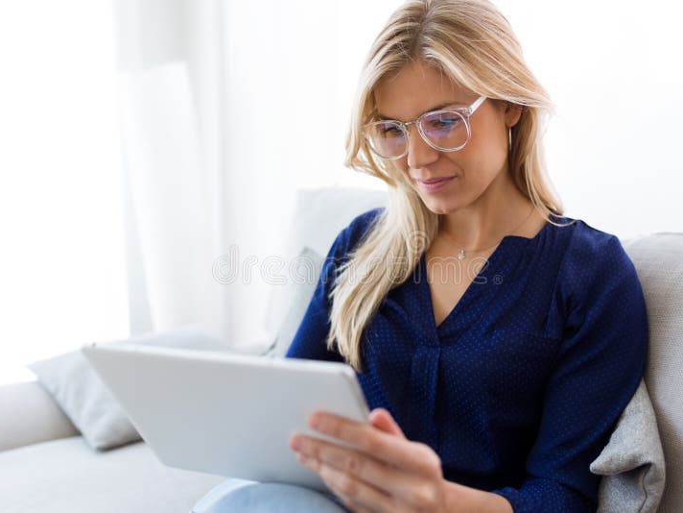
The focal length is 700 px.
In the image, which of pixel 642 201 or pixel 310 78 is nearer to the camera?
pixel 642 201

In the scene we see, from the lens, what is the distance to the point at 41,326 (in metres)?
2.43

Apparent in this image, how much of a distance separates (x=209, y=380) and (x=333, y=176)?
1740 millimetres

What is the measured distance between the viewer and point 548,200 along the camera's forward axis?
120 centimetres

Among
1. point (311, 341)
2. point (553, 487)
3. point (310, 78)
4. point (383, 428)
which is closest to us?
point (383, 428)

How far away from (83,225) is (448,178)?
5.81ft

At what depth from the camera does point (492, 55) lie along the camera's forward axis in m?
1.04

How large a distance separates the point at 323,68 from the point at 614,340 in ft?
5.28

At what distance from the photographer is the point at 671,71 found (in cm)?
141

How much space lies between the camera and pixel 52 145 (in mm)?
2405

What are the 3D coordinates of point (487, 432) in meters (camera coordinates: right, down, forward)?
(0.23, 0.27, 1.08)

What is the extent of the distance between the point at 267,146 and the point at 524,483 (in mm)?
1823

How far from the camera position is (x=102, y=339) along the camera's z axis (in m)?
2.54

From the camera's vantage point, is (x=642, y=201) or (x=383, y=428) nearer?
(x=383, y=428)

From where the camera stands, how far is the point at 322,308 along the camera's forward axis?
1322 mm

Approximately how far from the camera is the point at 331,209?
1.71 m

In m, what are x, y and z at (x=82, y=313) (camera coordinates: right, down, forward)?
(-0.92, 0.20, 2.52)

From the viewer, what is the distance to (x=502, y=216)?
1202mm

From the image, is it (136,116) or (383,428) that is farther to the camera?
(136,116)

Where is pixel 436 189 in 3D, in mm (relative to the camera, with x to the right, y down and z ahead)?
(152, -106, 1105)

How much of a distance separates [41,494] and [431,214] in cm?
92

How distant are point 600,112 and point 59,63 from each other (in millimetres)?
1785

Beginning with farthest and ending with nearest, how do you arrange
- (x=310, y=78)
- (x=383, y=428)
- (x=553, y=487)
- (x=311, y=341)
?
(x=310, y=78) > (x=311, y=341) > (x=553, y=487) > (x=383, y=428)
